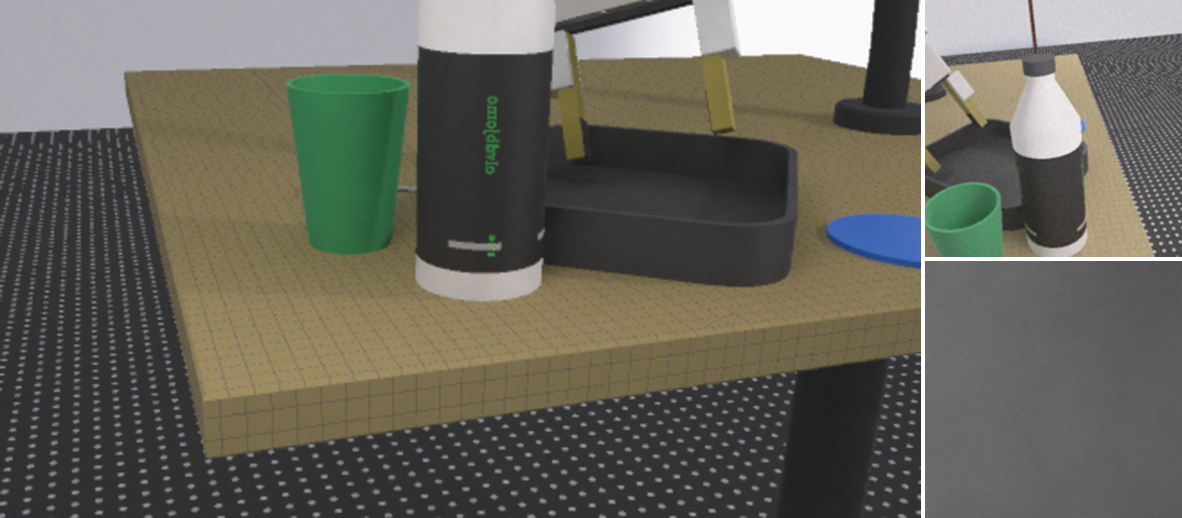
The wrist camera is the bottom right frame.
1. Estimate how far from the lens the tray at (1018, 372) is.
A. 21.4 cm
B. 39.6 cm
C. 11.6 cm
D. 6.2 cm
A.
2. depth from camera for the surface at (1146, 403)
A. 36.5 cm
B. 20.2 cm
B.
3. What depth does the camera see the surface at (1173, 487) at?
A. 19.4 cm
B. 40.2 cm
A.
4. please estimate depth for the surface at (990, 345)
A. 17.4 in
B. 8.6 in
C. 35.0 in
B.
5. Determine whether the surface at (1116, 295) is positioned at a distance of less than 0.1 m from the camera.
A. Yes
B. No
B.
